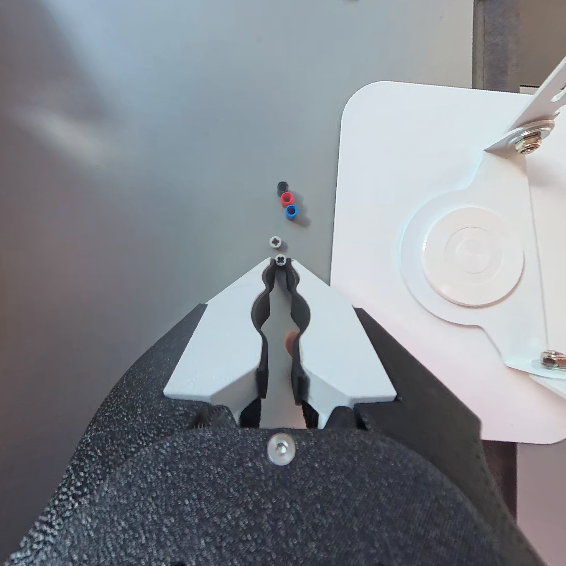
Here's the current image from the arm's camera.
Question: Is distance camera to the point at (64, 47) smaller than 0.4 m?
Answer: Yes.

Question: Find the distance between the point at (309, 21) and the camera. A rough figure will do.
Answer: It's about 0.16 m away.

